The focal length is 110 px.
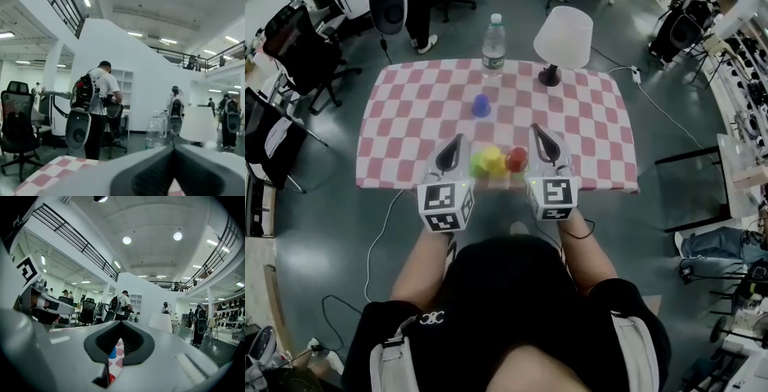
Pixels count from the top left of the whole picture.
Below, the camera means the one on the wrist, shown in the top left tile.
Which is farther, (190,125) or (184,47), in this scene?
(184,47)

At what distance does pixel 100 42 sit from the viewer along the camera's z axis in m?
3.213

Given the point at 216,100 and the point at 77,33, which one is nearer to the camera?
the point at 77,33

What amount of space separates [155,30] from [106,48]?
4.146 metres

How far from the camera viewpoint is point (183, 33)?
519.8cm

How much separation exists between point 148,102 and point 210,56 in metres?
5.959

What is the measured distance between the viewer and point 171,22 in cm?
463.3

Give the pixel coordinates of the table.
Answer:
(22, 191)

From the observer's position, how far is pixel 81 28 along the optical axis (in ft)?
11.221

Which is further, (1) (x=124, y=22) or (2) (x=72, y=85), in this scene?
(1) (x=124, y=22)

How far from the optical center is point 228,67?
2.630m

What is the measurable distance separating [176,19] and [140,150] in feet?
19.594

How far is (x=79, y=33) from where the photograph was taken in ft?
11.163

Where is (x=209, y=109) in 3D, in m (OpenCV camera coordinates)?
(0.409, 0.064, 0.433)

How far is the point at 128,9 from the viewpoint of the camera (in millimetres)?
4782

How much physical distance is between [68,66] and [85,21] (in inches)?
80.69

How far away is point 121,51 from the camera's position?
10.360 ft

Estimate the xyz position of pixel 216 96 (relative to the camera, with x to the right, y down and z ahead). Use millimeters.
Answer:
(5085, 0, 4730)
